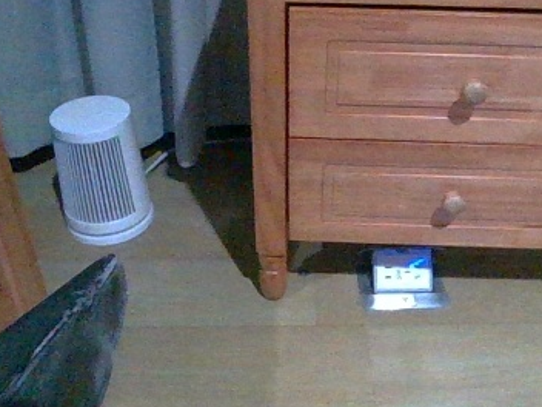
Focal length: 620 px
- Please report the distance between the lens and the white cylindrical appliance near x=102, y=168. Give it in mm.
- 872 mm
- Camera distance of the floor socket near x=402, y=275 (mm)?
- 793 mm
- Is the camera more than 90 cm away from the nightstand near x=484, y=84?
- no
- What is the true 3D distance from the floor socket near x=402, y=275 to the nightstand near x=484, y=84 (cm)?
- 29.1 cm
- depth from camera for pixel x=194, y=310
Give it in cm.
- 81.7 cm
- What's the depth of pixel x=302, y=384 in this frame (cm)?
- 71.6 cm
